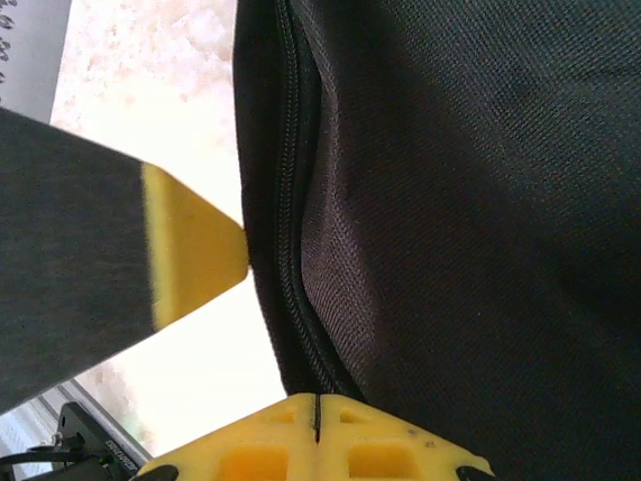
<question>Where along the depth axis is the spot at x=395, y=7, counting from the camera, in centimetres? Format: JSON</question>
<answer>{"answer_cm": 15.6}</answer>
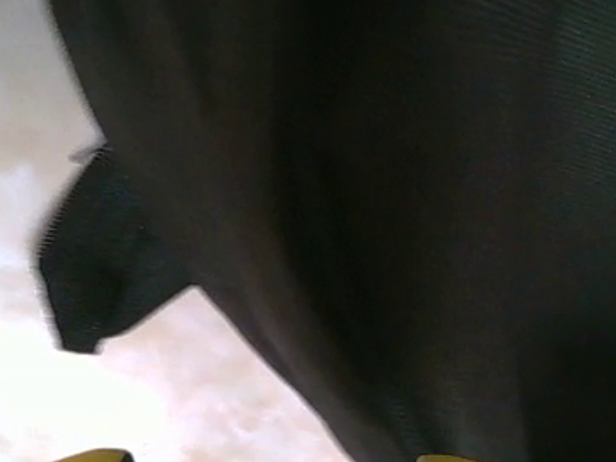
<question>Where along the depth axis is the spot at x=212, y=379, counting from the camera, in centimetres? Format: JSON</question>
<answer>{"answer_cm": 21.6}</answer>
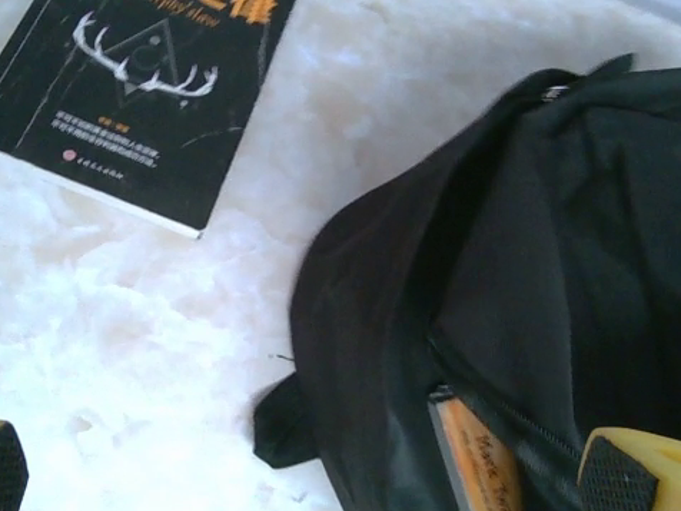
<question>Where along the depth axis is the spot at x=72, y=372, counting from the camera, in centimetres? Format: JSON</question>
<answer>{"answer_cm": 29.3}</answer>
